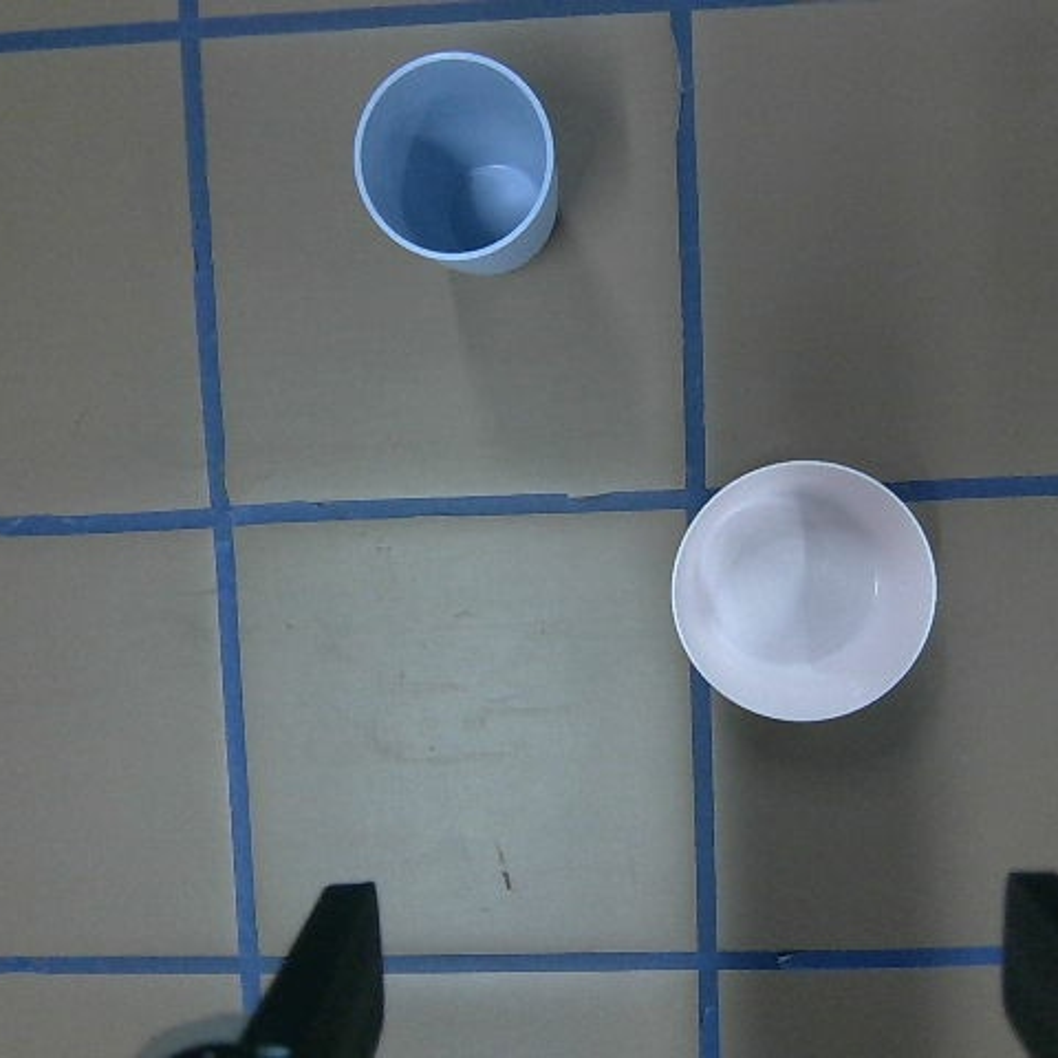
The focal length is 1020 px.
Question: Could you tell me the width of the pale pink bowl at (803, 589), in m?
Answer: 0.122 m

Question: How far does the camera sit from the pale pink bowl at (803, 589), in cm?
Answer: 50.0 cm

